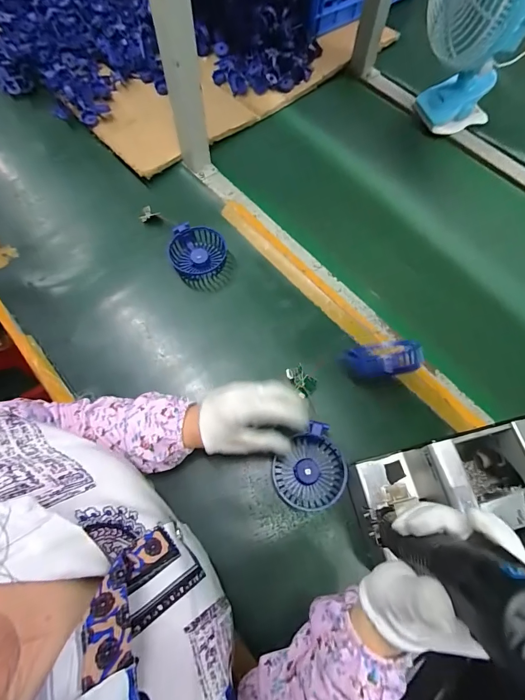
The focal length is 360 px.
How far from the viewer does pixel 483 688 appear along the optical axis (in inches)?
13.85

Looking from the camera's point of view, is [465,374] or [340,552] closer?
[340,552]

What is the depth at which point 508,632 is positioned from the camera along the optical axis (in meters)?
0.14

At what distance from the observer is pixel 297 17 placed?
2.339 ft

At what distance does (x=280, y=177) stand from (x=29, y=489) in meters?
0.63

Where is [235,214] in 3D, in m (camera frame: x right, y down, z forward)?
(-0.047, -0.231, 0.614)

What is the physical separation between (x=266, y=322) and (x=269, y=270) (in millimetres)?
86

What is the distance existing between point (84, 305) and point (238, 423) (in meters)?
0.34

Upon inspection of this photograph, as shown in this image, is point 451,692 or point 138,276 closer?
point 451,692

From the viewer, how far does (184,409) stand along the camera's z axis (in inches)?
16.88

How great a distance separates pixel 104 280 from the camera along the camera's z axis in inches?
22.62

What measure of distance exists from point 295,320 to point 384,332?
13.2cm

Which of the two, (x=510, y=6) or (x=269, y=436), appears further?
(x=510, y=6)

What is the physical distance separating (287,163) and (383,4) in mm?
344

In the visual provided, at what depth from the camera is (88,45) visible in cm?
69.6

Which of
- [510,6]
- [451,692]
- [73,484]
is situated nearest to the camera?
[73,484]

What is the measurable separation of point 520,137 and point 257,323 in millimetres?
673

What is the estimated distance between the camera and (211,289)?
57.0cm

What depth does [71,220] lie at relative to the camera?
2.001 ft

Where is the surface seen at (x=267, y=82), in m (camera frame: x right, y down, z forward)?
(0.010, -0.530, 0.715)

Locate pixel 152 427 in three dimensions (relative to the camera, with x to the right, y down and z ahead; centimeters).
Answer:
(-12.6, 8.9, 41.3)

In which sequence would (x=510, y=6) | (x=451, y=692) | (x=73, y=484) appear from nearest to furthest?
(x=73, y=484), (x=451, y=692), (x=510, y=6)

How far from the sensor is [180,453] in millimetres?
423
